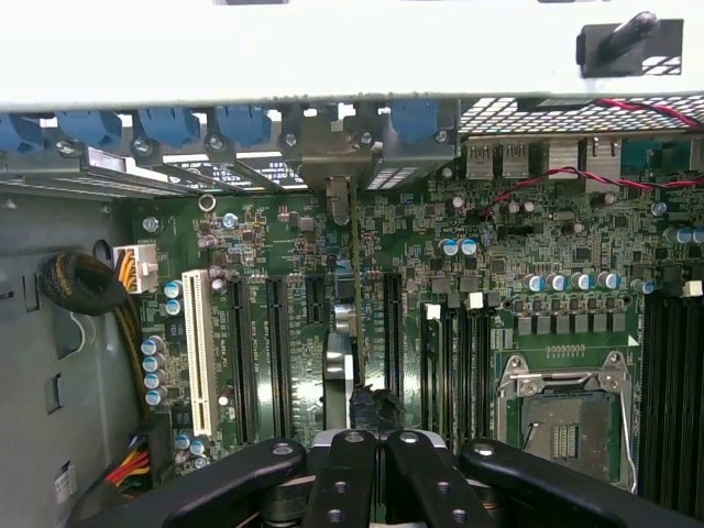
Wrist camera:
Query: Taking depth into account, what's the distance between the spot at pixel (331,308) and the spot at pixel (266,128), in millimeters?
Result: 135
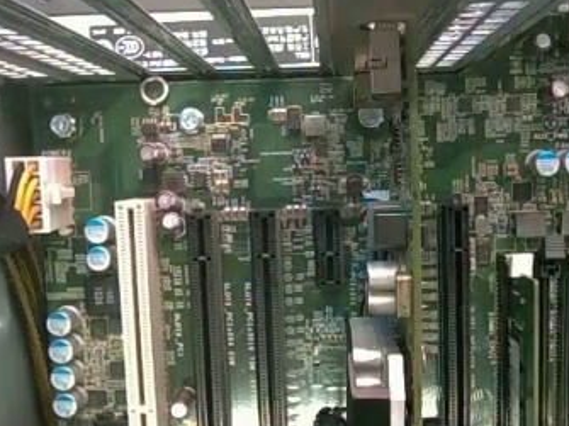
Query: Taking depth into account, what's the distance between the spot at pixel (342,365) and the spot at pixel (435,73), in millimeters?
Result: 101
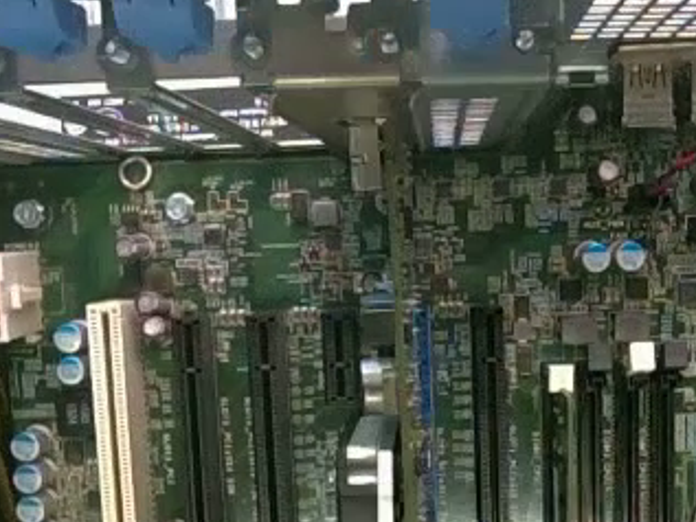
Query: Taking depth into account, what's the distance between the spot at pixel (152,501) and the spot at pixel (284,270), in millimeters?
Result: 76
